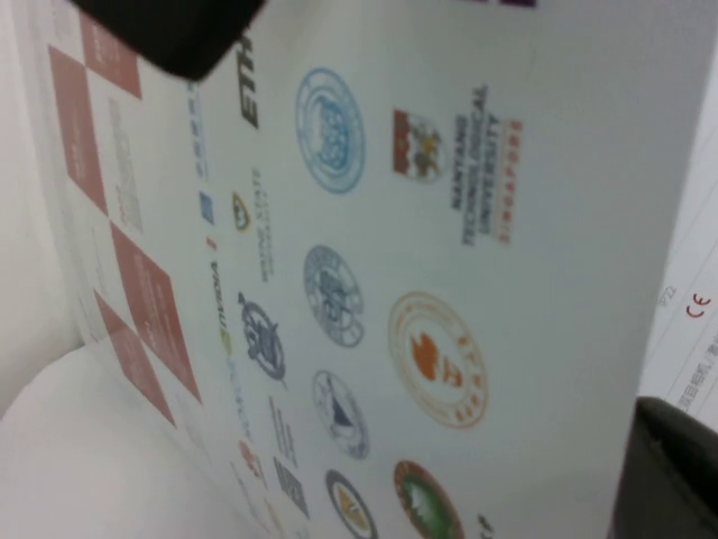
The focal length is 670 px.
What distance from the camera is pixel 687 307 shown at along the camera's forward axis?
16.8cm

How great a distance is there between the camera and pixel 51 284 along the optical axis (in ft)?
1.099

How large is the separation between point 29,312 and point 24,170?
0.073m

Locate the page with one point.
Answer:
(370, 292)

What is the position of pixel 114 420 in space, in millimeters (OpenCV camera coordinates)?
(-104, 63, 287)

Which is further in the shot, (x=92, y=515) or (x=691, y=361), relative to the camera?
(x=92, y=515)

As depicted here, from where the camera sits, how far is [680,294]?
170mm

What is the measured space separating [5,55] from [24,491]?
18.5 cm

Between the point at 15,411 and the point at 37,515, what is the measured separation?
60mm

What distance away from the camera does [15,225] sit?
1.026 feet

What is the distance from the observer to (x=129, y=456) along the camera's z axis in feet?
0.892

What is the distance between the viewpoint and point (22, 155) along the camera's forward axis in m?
0.302

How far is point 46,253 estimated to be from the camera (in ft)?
1.074

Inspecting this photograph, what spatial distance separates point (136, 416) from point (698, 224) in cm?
22.2

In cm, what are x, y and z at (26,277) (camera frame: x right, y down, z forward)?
(-16.1, 0.3, 32.7)

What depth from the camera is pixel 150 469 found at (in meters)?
0.264

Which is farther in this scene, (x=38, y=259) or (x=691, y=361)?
(x=38, y=259)
